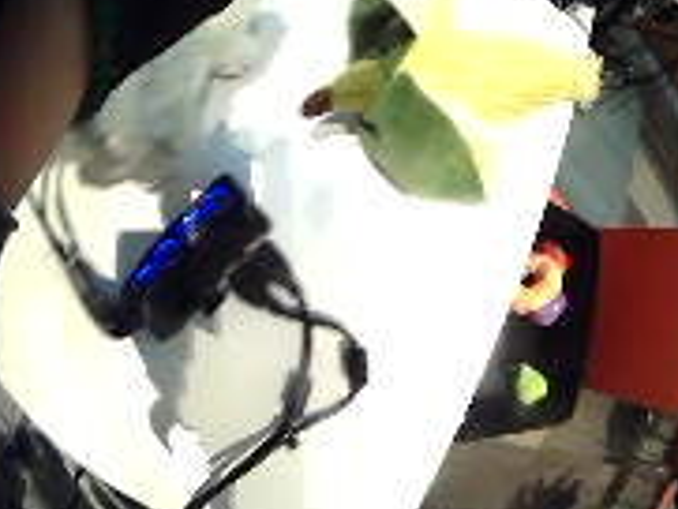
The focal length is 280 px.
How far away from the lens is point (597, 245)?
360mm

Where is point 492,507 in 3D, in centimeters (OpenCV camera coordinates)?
(69.5, 133.9, 96.6)

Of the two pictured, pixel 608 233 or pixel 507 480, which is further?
pixel 507 480

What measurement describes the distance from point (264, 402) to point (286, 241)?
97 mm

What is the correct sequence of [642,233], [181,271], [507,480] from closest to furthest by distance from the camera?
[181,271], [642,233], [507,480]

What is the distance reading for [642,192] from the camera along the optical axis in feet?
3.582

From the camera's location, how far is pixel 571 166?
1.006 metres

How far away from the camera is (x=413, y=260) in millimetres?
169

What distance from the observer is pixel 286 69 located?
16.2cm

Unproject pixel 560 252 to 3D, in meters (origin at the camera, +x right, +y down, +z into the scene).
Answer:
(0.409, -0.012, 0.424)

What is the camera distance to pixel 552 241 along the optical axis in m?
0.446

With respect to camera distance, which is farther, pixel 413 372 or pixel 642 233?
pixel 642 233

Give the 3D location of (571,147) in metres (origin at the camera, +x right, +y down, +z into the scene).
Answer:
(1.069, -0.567, 1.019)

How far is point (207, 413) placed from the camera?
16.0cm

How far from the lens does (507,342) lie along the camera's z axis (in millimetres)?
447

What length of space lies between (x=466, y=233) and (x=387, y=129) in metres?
0.086

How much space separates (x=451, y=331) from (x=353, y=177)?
115 mm

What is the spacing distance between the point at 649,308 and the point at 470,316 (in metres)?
0.473

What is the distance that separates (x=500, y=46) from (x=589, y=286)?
464 millimetres

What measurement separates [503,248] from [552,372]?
429 millimetres

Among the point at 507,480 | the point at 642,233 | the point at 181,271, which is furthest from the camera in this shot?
the point at 507,480

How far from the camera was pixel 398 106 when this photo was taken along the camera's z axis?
127 millimetres
